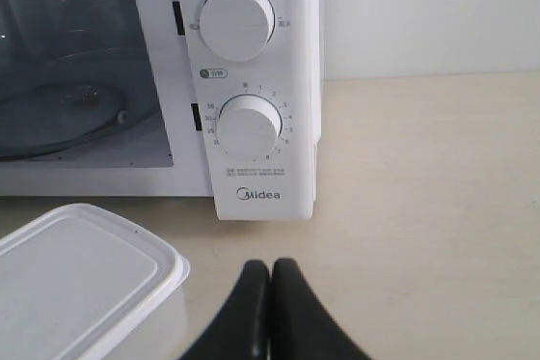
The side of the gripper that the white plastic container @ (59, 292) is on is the left.
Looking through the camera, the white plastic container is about 286 mm away.
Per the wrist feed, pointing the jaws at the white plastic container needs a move down.
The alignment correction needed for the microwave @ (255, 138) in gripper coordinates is 10 mm left and 27 mm down.
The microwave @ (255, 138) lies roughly 221 mm from the fingertips.
